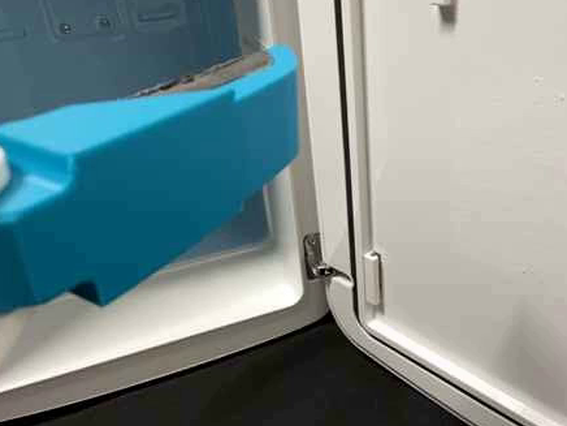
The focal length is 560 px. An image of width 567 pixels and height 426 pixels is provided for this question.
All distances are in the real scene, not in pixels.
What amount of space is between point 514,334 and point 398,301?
0.074m

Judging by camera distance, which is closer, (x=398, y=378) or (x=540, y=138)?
(x=540, y=138)

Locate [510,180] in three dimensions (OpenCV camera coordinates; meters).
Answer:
(0.097, -0.014, 0.237)

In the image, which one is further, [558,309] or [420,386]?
[420,386]

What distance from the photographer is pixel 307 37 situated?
293 millimetres

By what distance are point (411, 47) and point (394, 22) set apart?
0.54 inches

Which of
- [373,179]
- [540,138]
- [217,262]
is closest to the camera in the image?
[540,138]

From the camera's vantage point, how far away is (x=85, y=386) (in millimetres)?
372

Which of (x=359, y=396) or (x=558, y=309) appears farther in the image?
(x=359, y=396)

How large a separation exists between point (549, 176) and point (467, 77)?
0.053 metres

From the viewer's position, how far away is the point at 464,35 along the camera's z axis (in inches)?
8.86

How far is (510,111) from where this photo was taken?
224 mm

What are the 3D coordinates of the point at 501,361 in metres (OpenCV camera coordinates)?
(0.110, 0.075, 0.286)

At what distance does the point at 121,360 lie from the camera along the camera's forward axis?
37.0 centimetres

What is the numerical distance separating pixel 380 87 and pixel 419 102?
2.4 centimetres

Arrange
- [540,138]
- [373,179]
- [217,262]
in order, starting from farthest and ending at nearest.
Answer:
[217,262] → [373,179] → [540,138]

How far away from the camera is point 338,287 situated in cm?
36.1

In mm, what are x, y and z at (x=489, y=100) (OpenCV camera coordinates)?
(86, -47, 229)

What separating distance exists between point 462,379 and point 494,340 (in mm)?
38

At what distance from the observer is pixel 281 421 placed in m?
0.347

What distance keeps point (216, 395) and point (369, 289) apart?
0.120m

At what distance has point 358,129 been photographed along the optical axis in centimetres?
29.4

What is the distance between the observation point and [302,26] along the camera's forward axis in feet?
0.960
